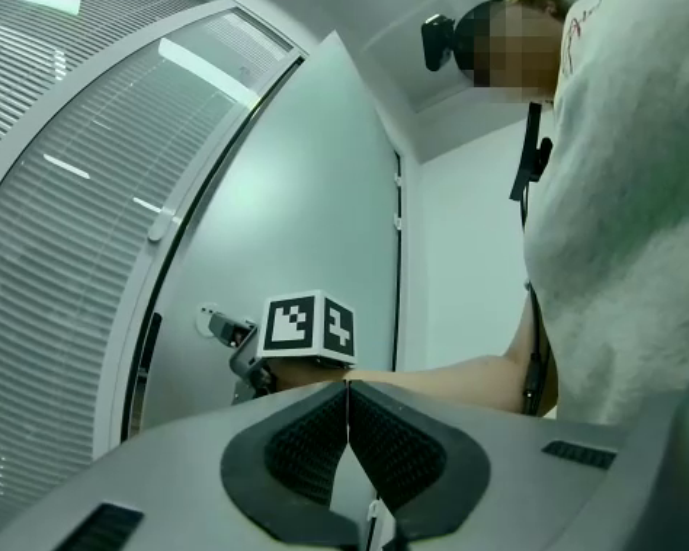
Which is closer: pixel (279, 308), pixel (451, 343)? Reply in plain English. It looks like pixel (279, 308) is nearer.
Which is closer: pixel (513, 233), pixel (164, 324)? Reply in plain English. It looks like pixel (164, 324) is nearer.
Which is closer: pixel (185, 407), pixel (327, 128)? Reply in plain English. It looks like pixel (185, 407) is nearer.
how far pixel (185, 407) from pixel (164, 324)
Reply in plain English. approx 184 mm
